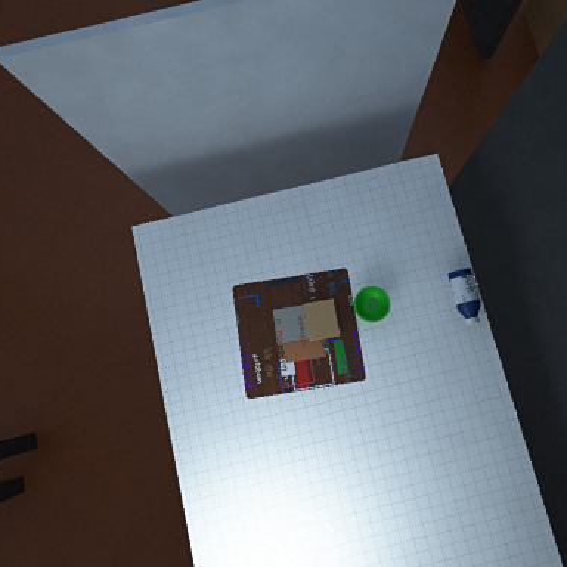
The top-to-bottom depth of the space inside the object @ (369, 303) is 2.3 cm.
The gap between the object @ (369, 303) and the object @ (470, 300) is 15.0 cm.
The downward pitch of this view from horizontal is 79°.
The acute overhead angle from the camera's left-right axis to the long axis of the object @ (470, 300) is 78°.
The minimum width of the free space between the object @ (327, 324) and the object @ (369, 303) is 4.5 cm.
